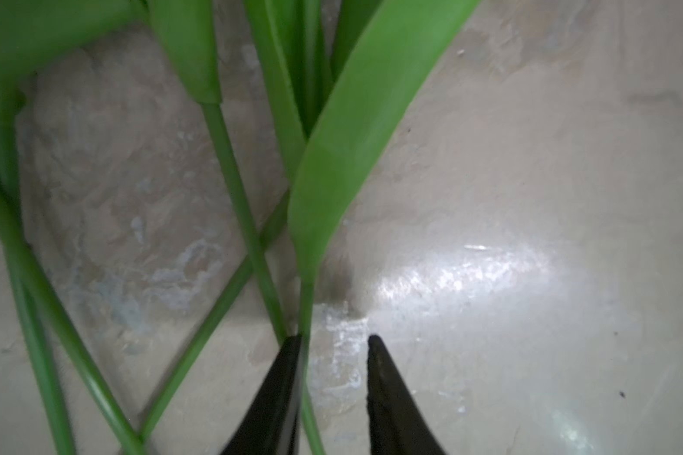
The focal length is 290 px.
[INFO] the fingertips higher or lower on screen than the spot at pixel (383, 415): Higher
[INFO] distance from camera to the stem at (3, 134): 8.0 cm
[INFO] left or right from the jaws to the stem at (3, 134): Left
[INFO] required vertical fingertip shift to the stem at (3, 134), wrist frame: Up: 6.4 cm
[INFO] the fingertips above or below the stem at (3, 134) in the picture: Below
